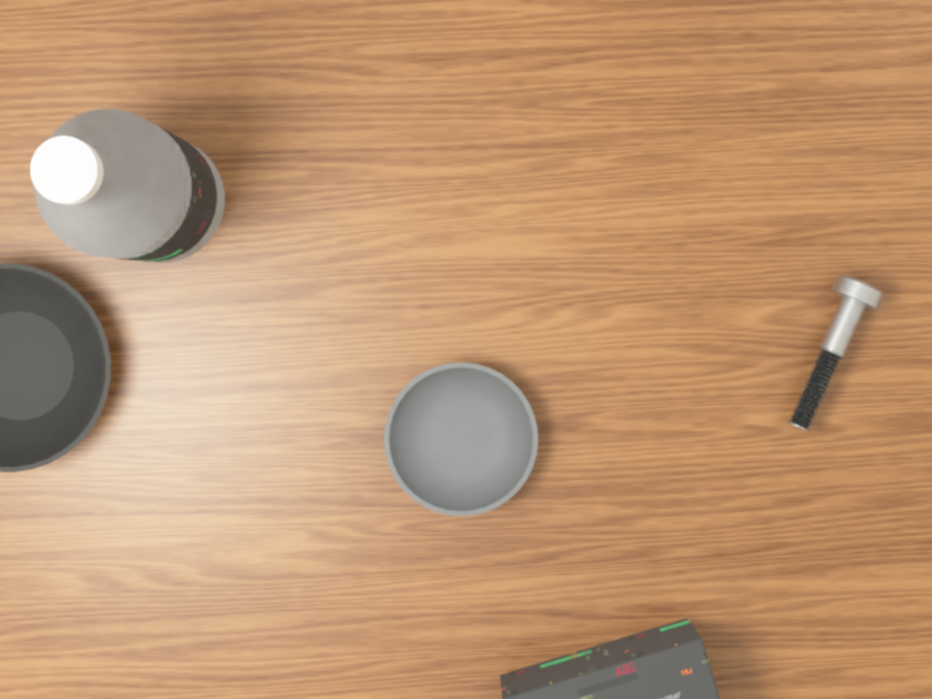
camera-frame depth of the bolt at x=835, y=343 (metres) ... 1.20
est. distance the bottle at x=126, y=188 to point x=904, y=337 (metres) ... 0.50
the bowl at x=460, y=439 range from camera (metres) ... 1.22
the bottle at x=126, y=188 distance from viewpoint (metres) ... 0.99
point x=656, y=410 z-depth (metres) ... 1.22
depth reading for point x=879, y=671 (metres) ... 1.23
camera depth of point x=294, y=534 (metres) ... 1.23
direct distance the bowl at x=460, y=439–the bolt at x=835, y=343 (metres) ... 0.23
